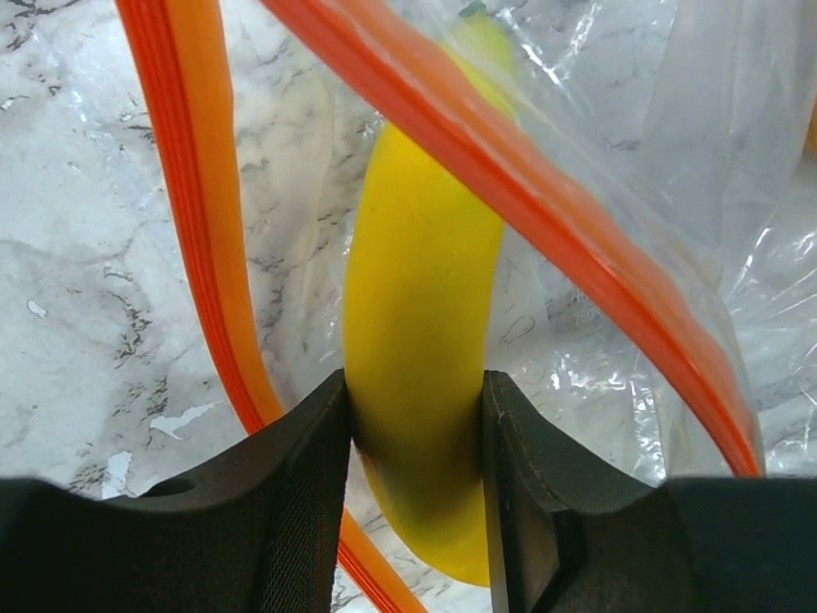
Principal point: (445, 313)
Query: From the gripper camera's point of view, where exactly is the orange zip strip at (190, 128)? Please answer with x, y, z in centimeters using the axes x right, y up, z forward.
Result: (-5.5, 4.0, 11.8)
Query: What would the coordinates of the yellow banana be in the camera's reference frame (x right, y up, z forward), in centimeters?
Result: (-0.4, 1.6, 11.2)
